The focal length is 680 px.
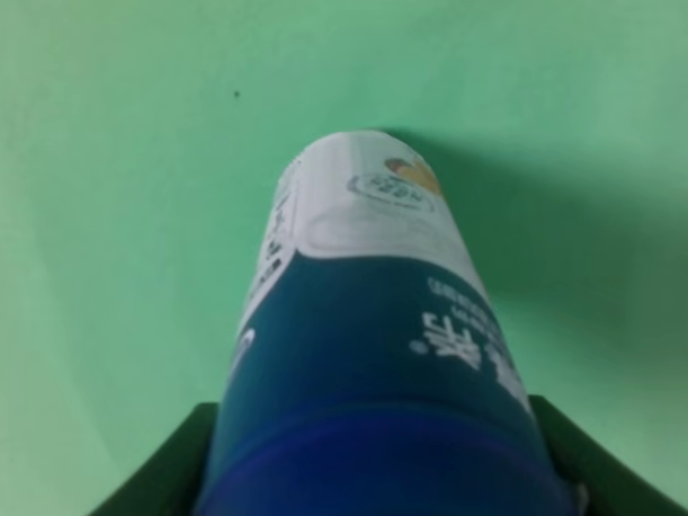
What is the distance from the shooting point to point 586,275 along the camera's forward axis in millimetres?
227

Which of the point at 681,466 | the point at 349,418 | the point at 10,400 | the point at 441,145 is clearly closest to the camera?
the point at 349,418

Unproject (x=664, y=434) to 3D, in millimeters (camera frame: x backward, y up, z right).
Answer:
(-243, -62, 112)

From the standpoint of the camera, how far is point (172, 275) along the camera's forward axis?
248 mm

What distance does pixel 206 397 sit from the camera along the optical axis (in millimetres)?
263

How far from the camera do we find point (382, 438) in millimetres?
77

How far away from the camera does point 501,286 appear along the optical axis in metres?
0.232

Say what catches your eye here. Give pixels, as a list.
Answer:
- can (366,327)

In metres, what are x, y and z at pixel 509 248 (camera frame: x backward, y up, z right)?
(-0.227, 0.003, 0.055)

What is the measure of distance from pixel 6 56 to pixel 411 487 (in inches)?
8.50

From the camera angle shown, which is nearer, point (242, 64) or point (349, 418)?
point (349, 418)

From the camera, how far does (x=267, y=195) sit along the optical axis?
0.764 ft

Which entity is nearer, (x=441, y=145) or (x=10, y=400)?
(x=441, y=145)

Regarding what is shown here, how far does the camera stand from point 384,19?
0.682ft

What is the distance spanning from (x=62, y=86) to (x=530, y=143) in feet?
0.505

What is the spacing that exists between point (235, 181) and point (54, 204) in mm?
67

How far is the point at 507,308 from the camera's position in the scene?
235mm

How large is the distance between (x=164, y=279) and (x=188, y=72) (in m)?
0.074
